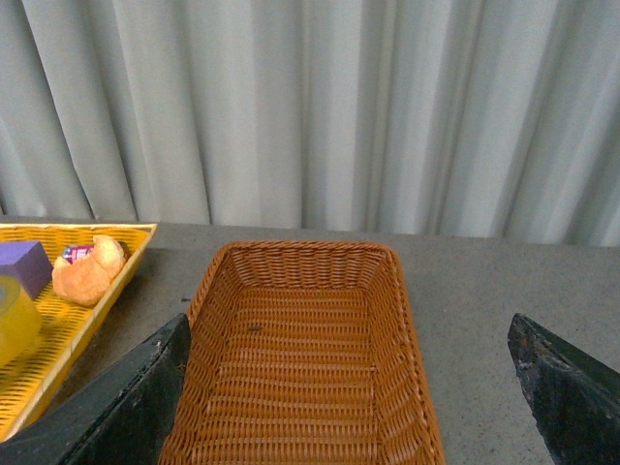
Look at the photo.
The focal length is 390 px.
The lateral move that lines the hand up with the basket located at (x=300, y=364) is 1.9 centimeters to the left.
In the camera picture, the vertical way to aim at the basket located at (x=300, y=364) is down.
